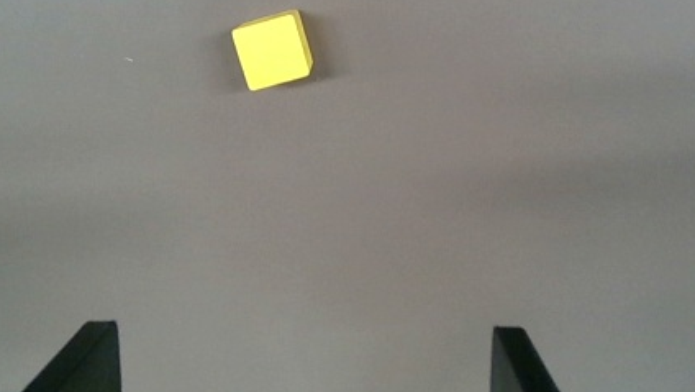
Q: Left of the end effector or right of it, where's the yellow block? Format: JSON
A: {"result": "left"}
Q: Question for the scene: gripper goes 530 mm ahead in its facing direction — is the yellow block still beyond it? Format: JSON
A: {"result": false}
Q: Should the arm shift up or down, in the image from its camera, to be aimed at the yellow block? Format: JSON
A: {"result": "up"}
